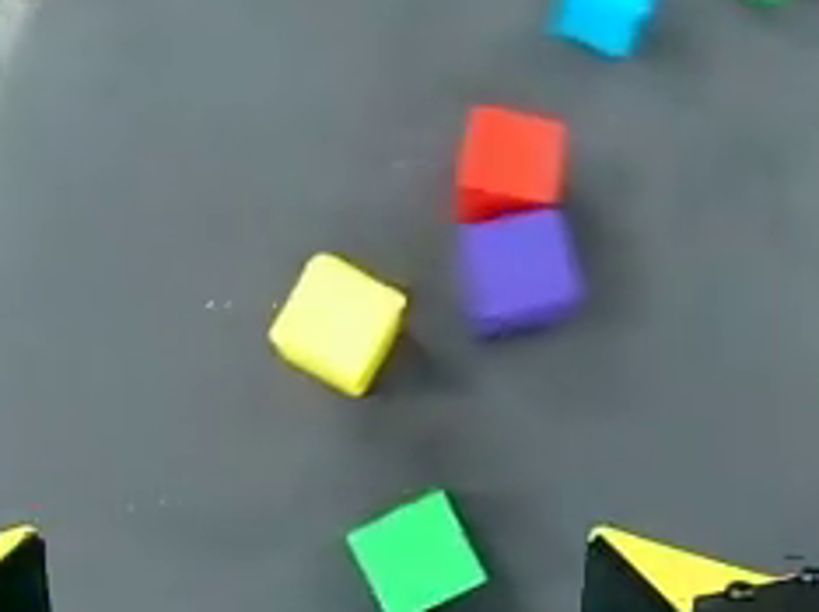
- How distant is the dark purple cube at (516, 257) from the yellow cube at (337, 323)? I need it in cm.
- Around 5.8 centimetres.
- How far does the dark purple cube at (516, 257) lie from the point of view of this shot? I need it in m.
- Around 0.221 metres.
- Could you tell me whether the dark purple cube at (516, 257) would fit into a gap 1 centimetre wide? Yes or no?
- No.
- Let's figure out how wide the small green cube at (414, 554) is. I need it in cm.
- Around 3.1 centimetres.
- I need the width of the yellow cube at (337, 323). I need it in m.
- Around 0.032 metres.
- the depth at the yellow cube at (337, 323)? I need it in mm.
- Around 218 millimetres.
